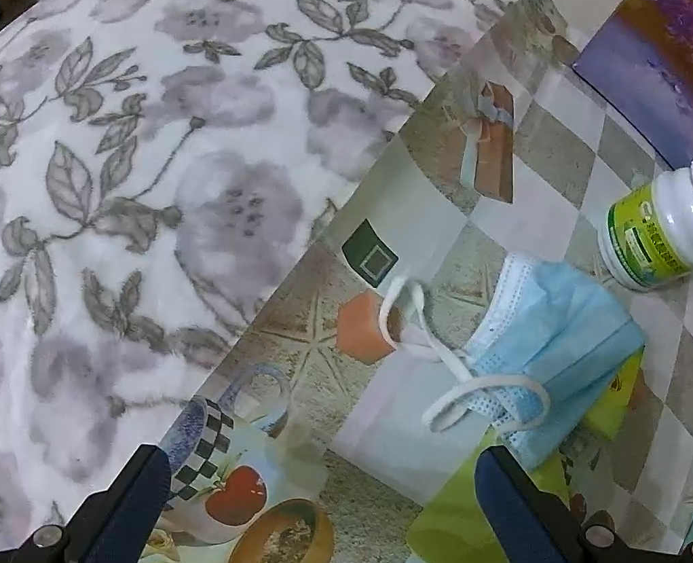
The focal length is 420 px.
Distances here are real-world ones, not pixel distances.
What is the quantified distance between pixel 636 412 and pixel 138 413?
0.278m

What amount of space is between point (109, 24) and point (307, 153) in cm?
18.6

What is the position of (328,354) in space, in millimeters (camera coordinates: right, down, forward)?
(-8, 31, 172)

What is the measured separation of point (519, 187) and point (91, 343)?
242 millimetres

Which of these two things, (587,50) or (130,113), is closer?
(130,113)

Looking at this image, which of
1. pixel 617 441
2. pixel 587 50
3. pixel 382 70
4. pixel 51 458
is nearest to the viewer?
pixel 51 458

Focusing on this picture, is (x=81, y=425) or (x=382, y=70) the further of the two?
(x=382, y=70)

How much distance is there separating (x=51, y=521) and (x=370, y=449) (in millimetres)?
151

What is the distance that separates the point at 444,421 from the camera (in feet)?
0.581

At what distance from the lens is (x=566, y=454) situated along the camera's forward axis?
187mm

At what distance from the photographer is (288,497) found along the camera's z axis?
153mm

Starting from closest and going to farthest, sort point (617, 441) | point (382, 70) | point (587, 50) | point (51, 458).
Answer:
point (51, 458) < point (617, 441) < point (382, 70) < point (587, 50)

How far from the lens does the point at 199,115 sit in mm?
205

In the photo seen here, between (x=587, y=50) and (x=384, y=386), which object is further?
(x=587, y=50)

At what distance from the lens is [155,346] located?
0.538ft

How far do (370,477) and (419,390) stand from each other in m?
0.044

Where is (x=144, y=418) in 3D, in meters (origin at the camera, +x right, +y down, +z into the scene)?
(-0.085, 0.056, 0.153)

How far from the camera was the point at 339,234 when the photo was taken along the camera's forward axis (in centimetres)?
17.6

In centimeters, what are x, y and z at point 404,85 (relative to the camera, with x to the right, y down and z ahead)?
(3.7, -12.3, 23.9)

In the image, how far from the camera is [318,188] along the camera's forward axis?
203 mm

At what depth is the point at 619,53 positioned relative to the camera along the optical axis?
0.848 ft

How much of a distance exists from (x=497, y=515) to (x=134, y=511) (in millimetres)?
90

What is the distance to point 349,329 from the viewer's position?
17.7 cm
